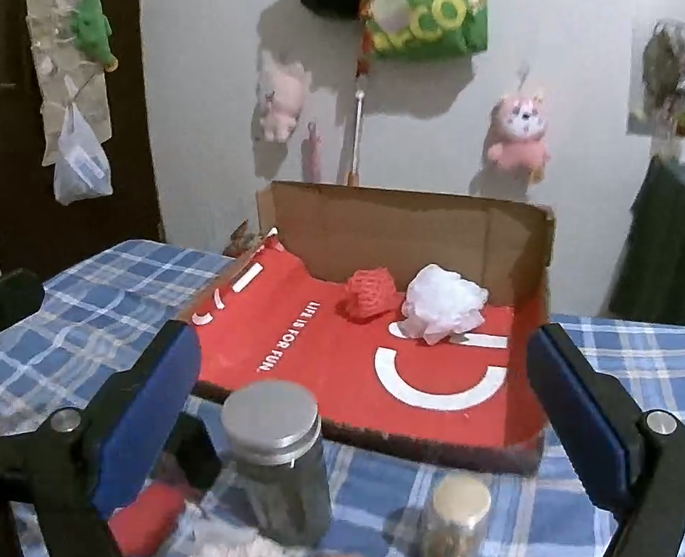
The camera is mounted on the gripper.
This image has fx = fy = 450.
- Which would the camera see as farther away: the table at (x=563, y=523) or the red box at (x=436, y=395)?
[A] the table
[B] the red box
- B
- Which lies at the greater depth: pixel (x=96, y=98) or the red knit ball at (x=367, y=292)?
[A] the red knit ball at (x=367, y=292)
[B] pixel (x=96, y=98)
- B
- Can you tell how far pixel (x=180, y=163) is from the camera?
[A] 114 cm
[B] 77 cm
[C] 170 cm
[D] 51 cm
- C
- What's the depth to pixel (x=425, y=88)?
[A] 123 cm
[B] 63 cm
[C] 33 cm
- A
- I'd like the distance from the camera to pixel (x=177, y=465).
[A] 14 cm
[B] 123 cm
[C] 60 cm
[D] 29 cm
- D
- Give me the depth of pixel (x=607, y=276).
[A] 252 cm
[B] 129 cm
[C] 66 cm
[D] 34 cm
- B
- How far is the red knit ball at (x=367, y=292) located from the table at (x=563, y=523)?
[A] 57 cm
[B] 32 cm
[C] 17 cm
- B
